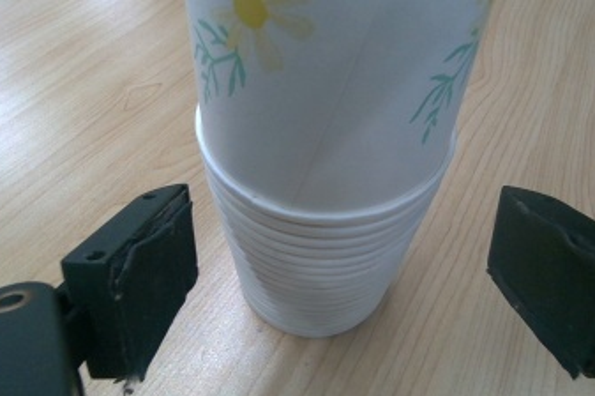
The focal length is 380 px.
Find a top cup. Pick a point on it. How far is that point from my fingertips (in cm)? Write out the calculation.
Where the fingertips would meet: pixel (353, 219), depth: about 11.2 cm
Top cup: pixel (334, 76), depth: about 7.1 cm
Forward = object depth - fingertip depth = 7.1 - 11.2 = -4.1 cm
Right of the fingertips: about -0.7 cm
Down from the fingertips: about -2.7 cm
Distance = sqrt(forward^2 + right^2 + down^2) = sqrt((-4.1)^2 + (-0.7)^2 + (-2.7)^2) = 5.0 cm
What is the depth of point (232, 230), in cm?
10.8
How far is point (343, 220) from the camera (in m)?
0.097
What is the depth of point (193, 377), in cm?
15.8
